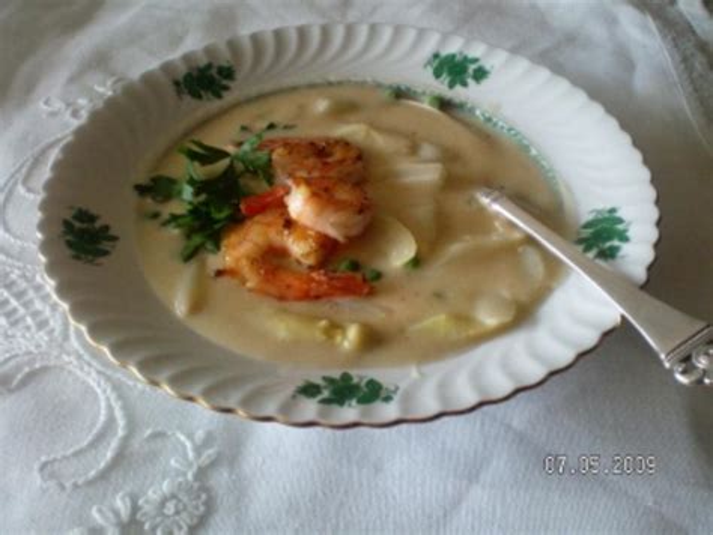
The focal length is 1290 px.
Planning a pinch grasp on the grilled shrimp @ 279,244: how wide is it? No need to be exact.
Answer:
The true width of the grilled shrimp @ 279,244 is 0.03 m.
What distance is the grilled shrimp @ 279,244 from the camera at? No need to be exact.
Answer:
The camera depth at the grilled shrimp @ 279,244 is 0.47 m.
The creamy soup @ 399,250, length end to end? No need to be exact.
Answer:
A ruler laid along the creamy soup @ 399,250 would read about 0.15 m.
